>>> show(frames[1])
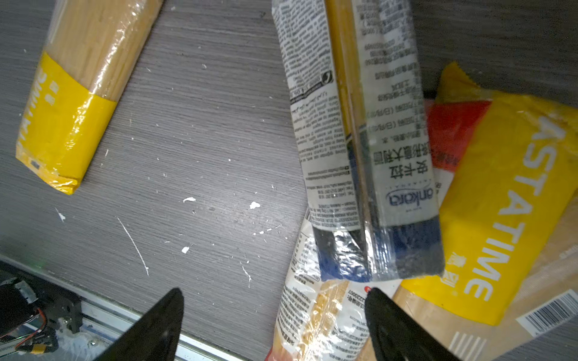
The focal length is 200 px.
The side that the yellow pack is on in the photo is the right.
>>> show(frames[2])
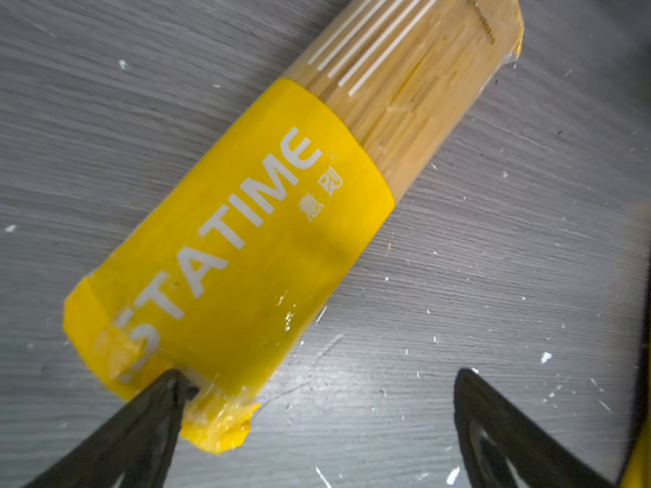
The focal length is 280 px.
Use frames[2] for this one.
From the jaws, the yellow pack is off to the left as seen in the photo.
